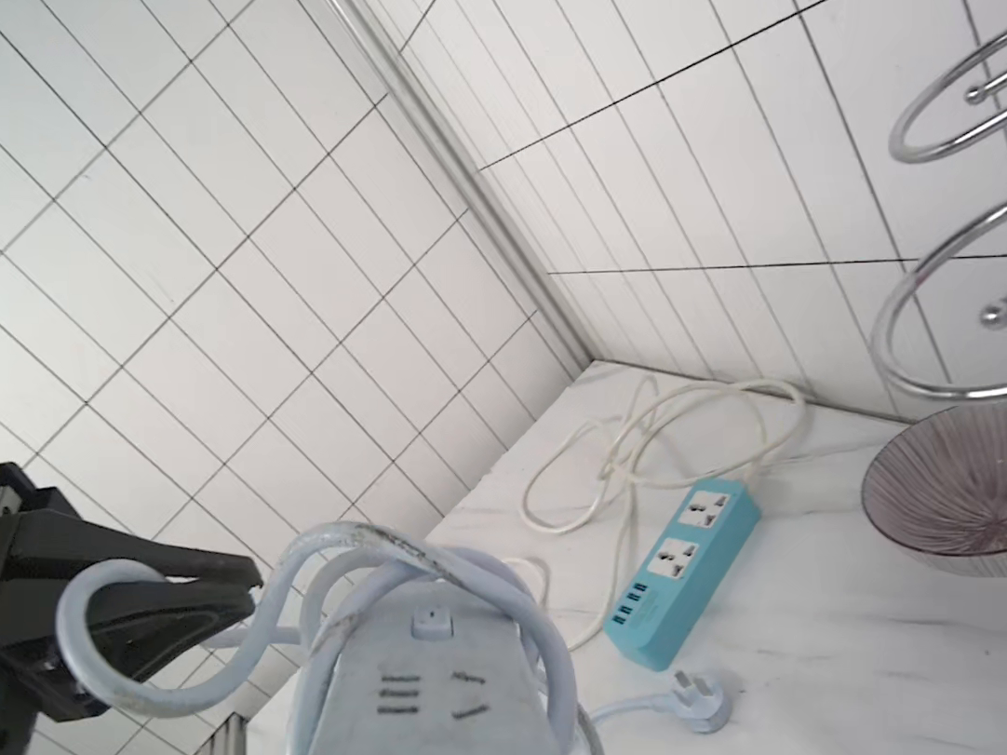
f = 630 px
1. So how far away from us is the power strip at pixel column 676, row 579 in this picture? (in centimeters) Number only.
49.8
2. Report the longest visible dimension of the power strip at pixel column 676, row 579. (in centimeters) Number only.
16.8
